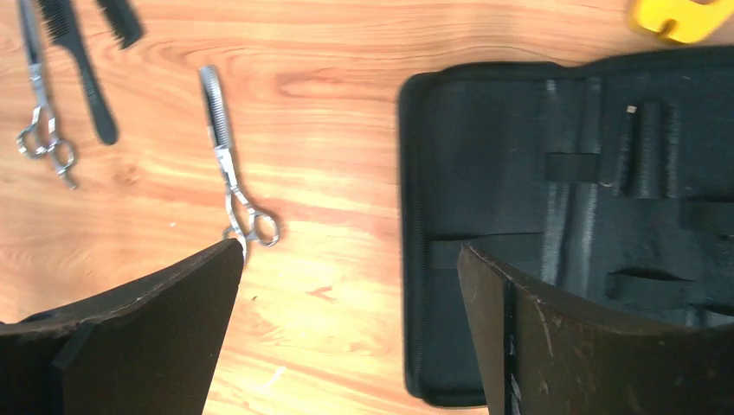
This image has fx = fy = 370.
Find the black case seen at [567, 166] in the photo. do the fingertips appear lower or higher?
Lower
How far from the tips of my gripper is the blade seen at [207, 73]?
20.8 centimeters
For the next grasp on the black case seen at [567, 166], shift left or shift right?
Right
